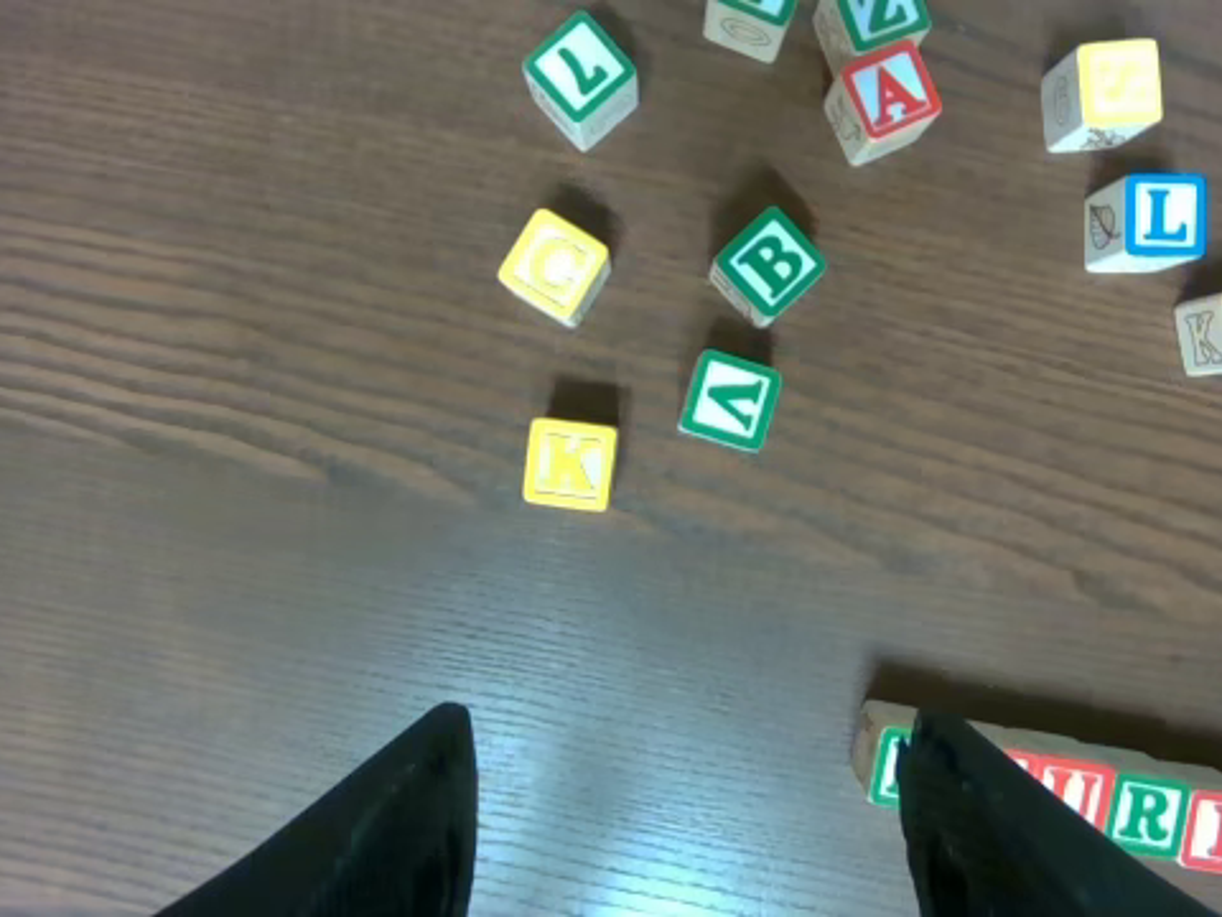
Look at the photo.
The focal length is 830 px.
(1) Would a gripper starting at the left edge of the image have more or less risk of hitting the wooden cube at [1103, 85] than one at the right edge?
Solution: less
(2) Should a gripper that must stay clear of the wooden cube at [1103, 85] avoid moving left from the yellow-topped cube at [556, 268], as seen by the camera?
Solution: no
(3) Working up from the photo's lower edge, would the wooden cube at [1103, 85] be met sooner than the yellow-topped cube at [556, 268]?
Solution: no
